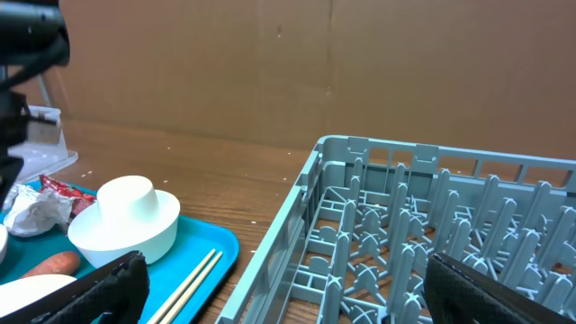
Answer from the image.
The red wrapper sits 0.422 metres from the camera.
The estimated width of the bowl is 0.094 metres.
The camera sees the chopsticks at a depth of 0.319 metres.
